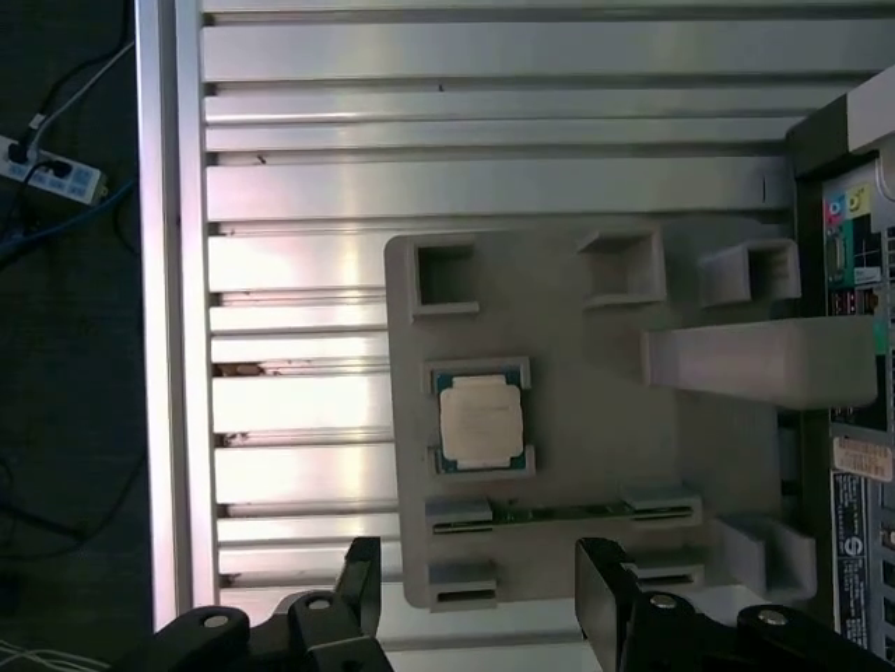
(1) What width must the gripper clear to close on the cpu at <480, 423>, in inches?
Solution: 1.7 inches
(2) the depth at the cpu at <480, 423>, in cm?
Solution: 29.3 centimetres
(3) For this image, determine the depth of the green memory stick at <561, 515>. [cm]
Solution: 29.8 centimetres
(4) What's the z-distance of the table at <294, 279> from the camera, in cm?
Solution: 31.2 centimetres
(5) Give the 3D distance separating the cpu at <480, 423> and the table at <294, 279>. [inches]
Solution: 5.2 inches
